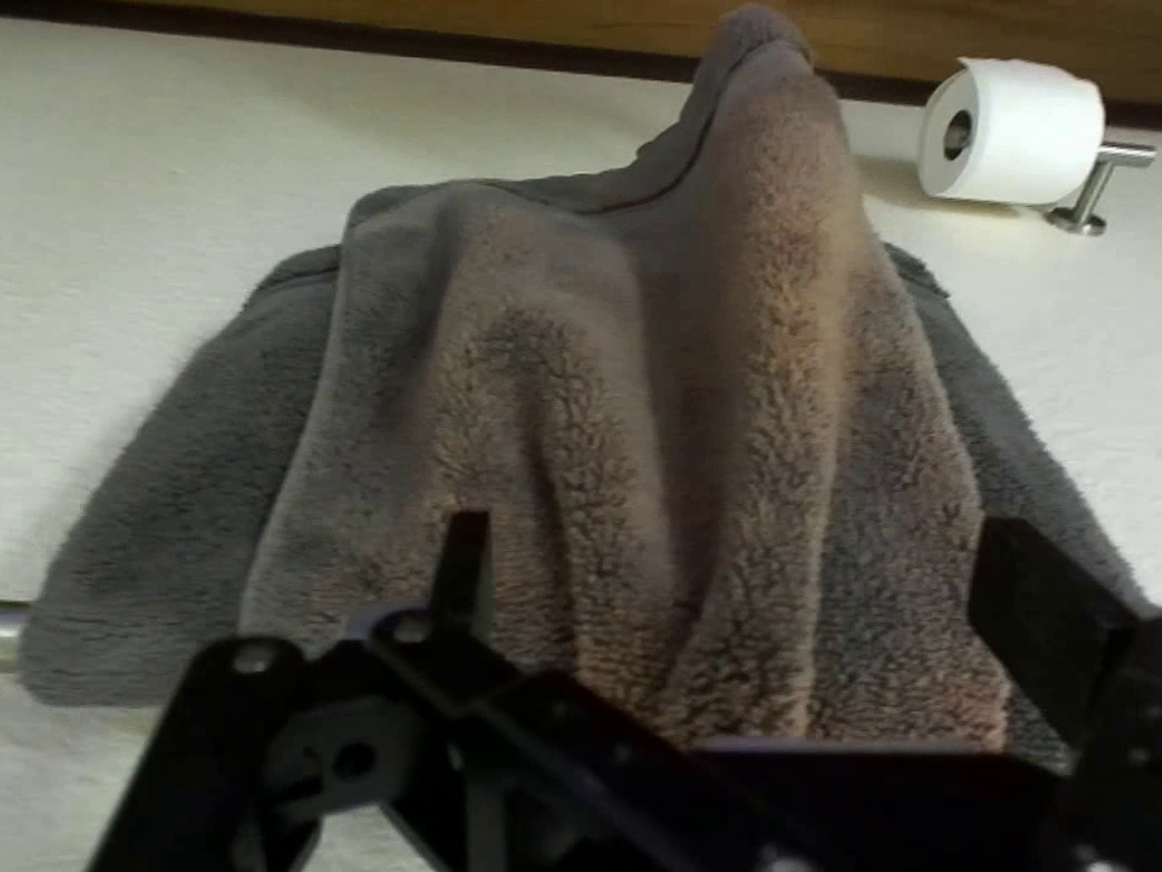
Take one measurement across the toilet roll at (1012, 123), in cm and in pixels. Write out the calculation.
Actual size ≈ 12.3 cm
Opposite edges: (1006, 201), (1017, 61)
Apparent size = sqrt((1017 - 1006)^2 + (201 - 61)^2) = 140 px
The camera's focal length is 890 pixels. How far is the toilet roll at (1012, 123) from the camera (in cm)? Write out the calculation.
Distance = focal length * actual size / apparent size = 890 * 12.3 / 140 = 78.2 cm
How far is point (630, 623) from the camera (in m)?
0.207
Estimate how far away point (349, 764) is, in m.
0.114
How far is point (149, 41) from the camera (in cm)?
108.2
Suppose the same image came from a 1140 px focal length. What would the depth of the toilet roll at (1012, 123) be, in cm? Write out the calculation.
Distance = focal length * actual size / apparent size = 1140 * 12.3 / 140 = 100.2 cm
